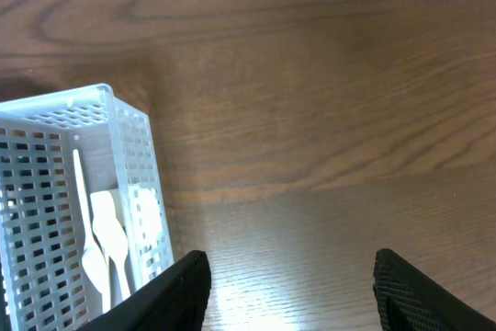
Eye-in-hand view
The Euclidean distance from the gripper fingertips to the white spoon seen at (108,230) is thirty-two centimetres.
